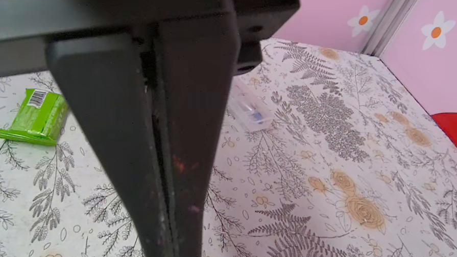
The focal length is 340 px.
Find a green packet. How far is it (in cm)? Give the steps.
Pixel: (33, 124)
Edge pixels: (18, 111), (62, 128)
Size in the image = √((62 − 18)² + (128 − 111)²) = 47 px
Real size ≈ 4.7 cm
Distance from the camera = focal length × real size / size in the image = 340 × 4.7 / 47 = 34.0 cm
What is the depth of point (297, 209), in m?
0.36
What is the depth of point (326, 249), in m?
0.34
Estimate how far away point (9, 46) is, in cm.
7.8
